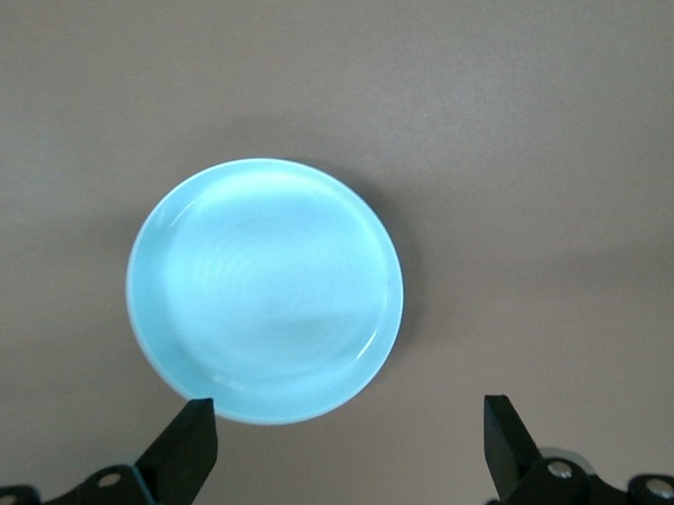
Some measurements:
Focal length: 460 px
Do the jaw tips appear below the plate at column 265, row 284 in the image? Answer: yes
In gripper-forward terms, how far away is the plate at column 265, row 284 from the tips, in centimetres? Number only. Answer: 16.4
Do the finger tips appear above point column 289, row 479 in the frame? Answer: yes
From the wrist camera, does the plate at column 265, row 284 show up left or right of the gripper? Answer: left
